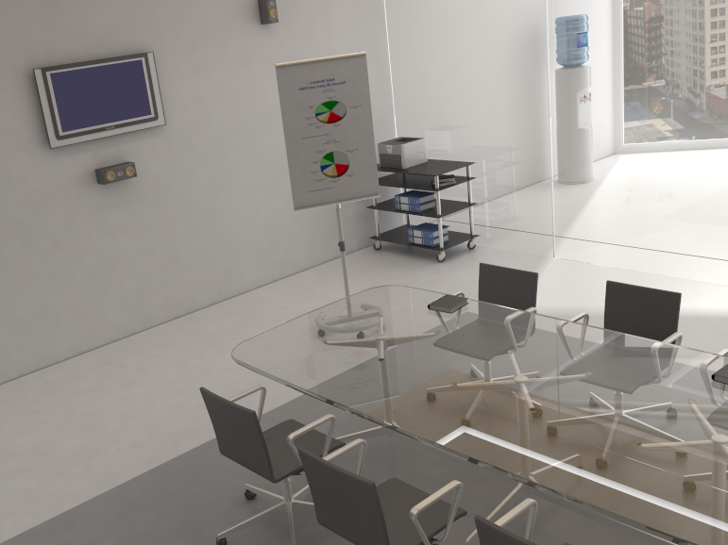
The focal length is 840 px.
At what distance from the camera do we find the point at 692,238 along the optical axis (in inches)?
266

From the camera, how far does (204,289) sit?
7.39 meters

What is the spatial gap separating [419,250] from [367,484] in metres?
5.53

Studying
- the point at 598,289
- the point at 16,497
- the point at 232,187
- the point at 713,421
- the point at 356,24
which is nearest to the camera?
the point at 713,421

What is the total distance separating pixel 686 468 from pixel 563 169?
15.4 ft

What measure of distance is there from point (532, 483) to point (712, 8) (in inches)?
177

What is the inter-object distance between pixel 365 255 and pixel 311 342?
3996 millimetres

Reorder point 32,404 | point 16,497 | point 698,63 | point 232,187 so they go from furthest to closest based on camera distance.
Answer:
point 232,187 → point 698,63 → point 32,404 → point 16,497

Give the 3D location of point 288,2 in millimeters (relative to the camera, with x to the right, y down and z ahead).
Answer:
(-684, -2444, 7550)

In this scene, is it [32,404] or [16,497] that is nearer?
[16,497]

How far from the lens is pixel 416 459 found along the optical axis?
4.65 meters

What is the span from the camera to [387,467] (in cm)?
460

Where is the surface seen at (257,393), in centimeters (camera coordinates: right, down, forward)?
(-72, 82, 564)

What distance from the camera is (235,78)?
728 cm

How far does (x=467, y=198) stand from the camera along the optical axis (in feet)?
27.2

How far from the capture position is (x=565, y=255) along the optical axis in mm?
7678

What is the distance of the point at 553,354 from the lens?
408 centimetres

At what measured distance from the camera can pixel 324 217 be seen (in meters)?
8.25

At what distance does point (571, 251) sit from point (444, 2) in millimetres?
2580

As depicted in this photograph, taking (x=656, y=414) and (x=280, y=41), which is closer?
(x=656, y=414)

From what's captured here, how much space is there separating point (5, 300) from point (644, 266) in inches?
202

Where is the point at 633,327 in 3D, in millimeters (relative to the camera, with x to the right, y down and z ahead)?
(1469, 302, 4667)

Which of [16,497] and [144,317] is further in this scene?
[144,317]
